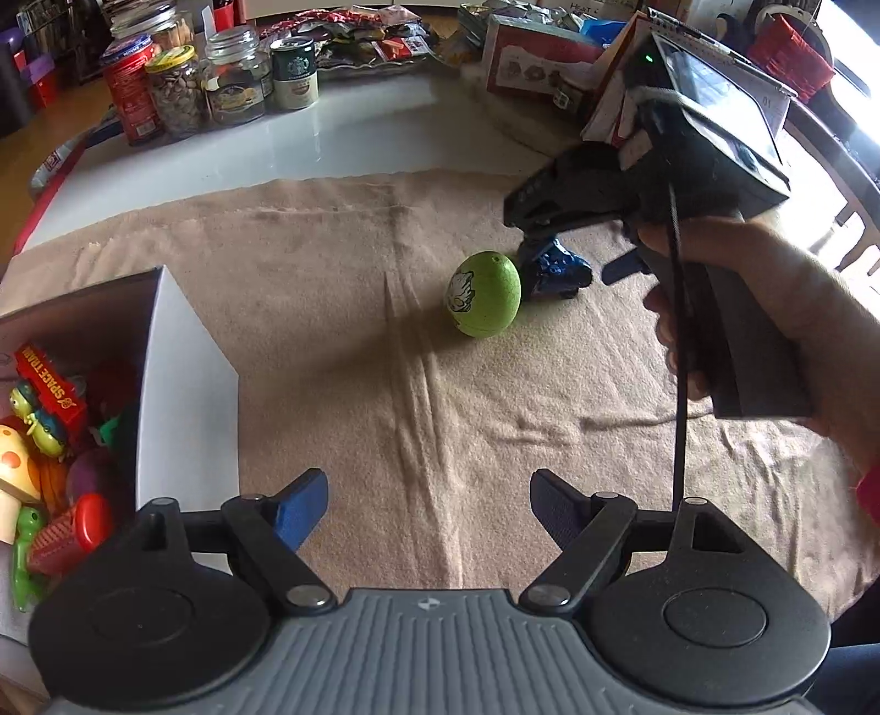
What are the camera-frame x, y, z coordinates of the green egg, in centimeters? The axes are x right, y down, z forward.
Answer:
(3.5, -5.5, 24.3)
